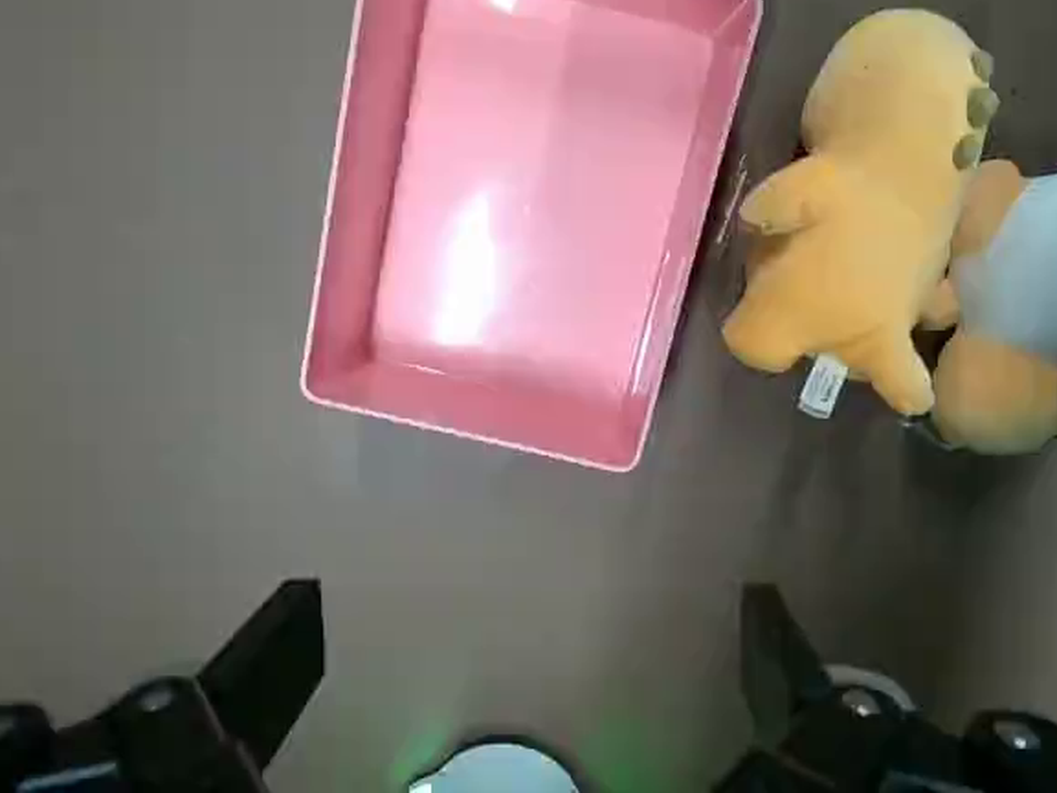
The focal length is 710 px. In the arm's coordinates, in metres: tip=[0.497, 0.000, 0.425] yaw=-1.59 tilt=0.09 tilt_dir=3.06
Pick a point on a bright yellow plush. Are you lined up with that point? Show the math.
Bright yellow plush: pixel (865, 208)
Spot straight below the gripper: (575, 313)
Offset right in the image ≈ 0.184 m
Offset up in the image ≈ 0.082 m
Image right, in the arm's axes = (cos(yaw), sin(yaw)) = (cos(-1.59), sin(-1.59)) = (-0.019, -1.000)
Image up, in the arm's axes = (-sin(yaw), cos(yaw)) = (1.000, -0.019)
Move = offset right * image right + offset up * image up = 0.184 * (-0.019, -1.000) + 0.082 * (1.000, -0.019) = (0.079, -0.186) m
New position = tip + move = (0.497, 0.000) + (0.079, -0.186) = (0.576, -0.186) m
Distance to move = sqrt(0.079^2 + (-0.186)^2) = 0.202 m
Lined up (within 0.02 m)? 0.202 >= 0.02, so no
